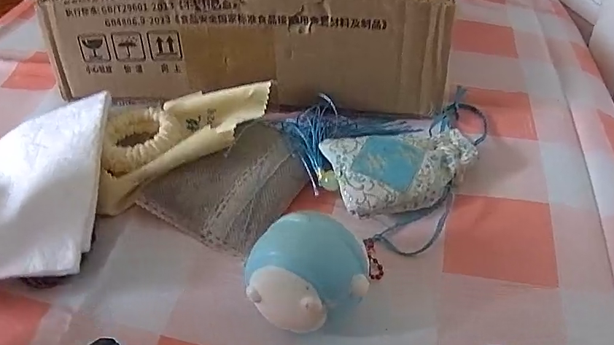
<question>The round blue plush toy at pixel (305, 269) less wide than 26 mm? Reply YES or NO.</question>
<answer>NO</answer>
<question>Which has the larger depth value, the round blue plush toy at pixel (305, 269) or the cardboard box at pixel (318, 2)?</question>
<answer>The cardboard box</answer>
